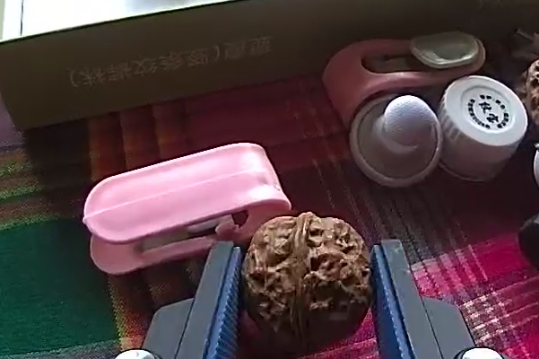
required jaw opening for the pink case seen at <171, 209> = 2.3cm.
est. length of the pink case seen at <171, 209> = 4.5cm.
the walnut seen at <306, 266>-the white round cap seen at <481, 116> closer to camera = The walnut.
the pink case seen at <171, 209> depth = 11.9cm.
